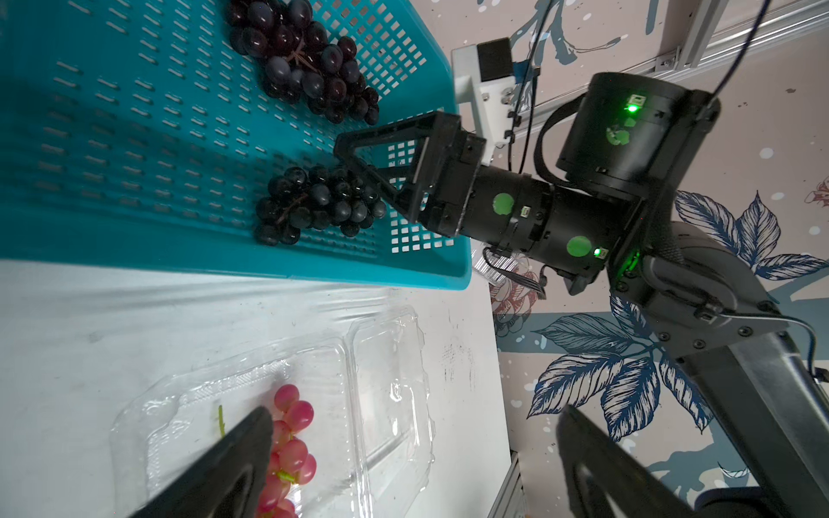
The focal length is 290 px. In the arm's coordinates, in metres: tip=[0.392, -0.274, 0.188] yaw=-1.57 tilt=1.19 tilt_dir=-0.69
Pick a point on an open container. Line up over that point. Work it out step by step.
Open container: pixel (188, 394)
Spot straight below the gripper: (182, 391)
Gap right in the picture: about 0.003 m
Gap up in the picture: about -0.002 m
Picture right, in the arm's axes = (cos(yaw), sin(yaw)) = (cos(-1.57), sin(-1.57)) = (0.001, -1.000)
Picture up, in the arm's axes = (-sin(yaw), cos(yaw)) = (1.000, 0.001)
Move = gap right * picture right + gap up * picture up = 0.003 * (0.001, -1.000) + (-0.002) * (1.000, 0.001) = (-0.002, -0.003) m
Target = tip + move = (0.392, -0.274) + (-0.002, -0.003) = (0.390, -0.277) m
Length of the move = sqrt((-0.002)^2 + (-0.003)^2) = 0.004 m
Lined up already (within 0.02 m)? 0.004 < 0.02, so yes
